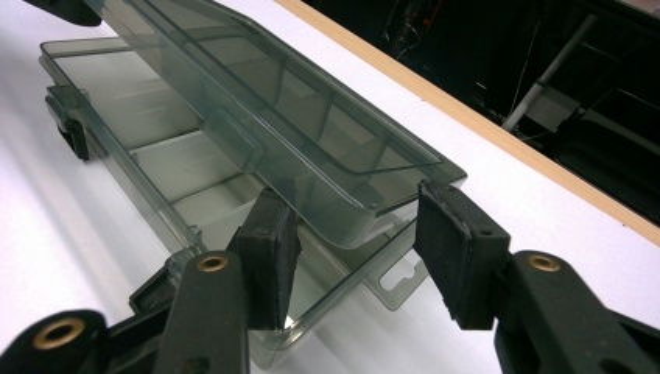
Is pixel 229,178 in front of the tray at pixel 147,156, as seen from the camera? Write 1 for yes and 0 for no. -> 0
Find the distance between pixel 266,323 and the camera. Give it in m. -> 0.079
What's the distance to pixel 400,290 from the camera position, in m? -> 0.136
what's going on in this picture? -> a black two-fingered gripper is at a see-through greenish-grey plastic box with compartments and a raised lid, sitting on a white table.
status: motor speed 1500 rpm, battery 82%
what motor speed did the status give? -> 1500 rpm
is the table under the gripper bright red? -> no, it's white
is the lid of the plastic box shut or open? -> it's partly open
